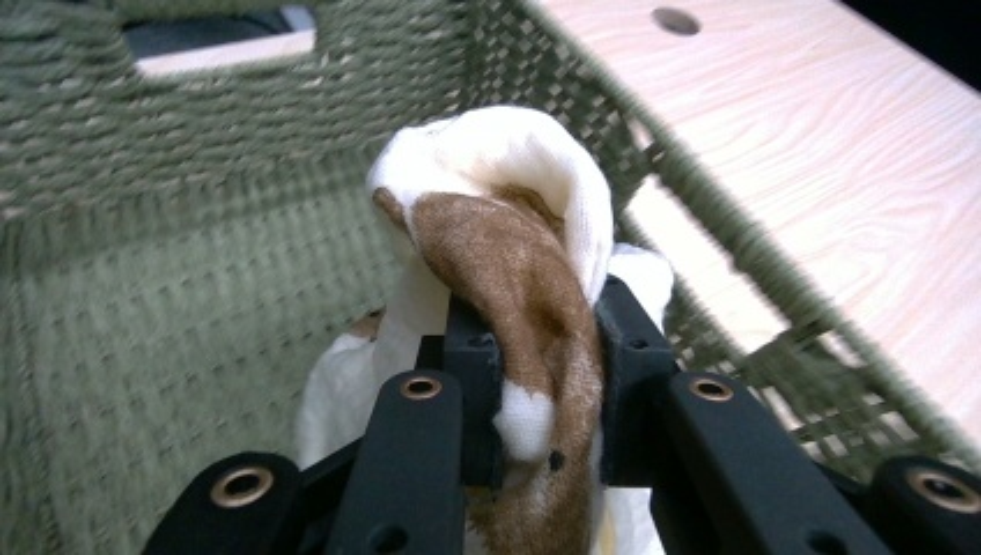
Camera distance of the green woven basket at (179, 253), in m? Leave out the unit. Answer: 0.261
